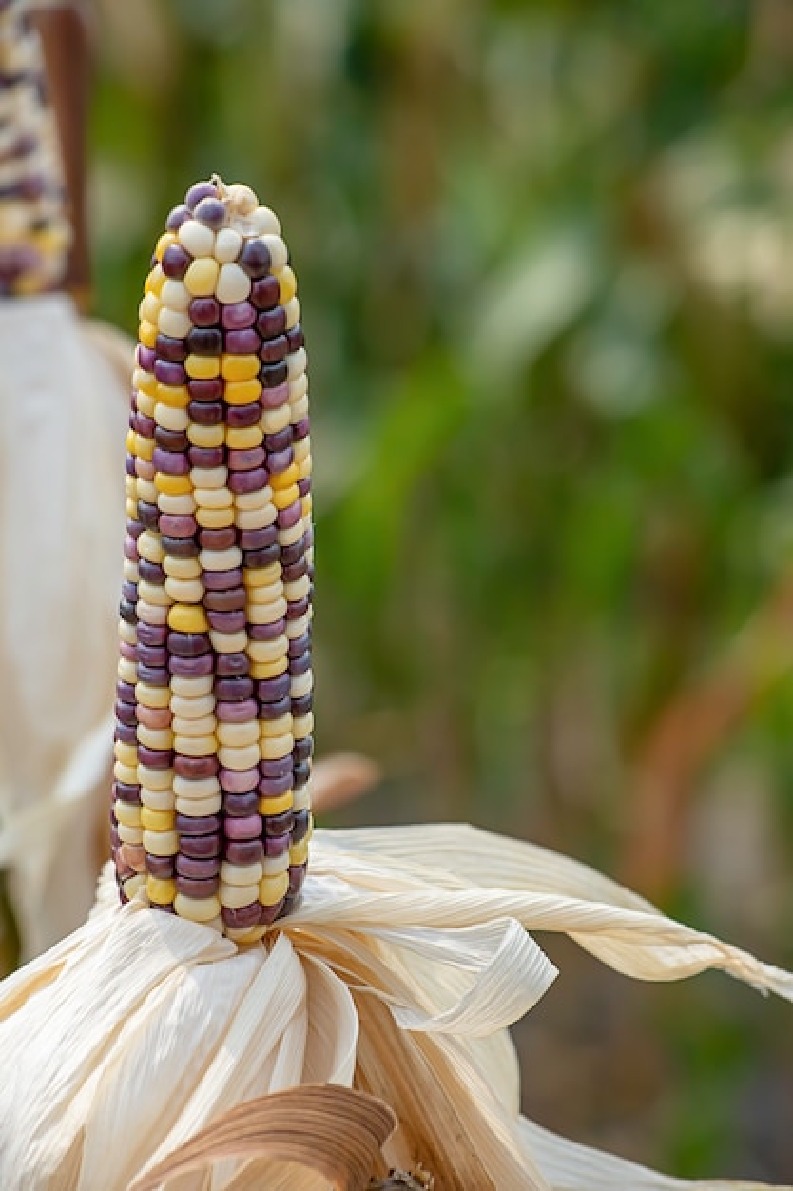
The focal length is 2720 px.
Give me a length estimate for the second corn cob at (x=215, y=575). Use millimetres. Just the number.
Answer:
148
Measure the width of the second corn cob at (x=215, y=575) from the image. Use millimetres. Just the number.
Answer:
37
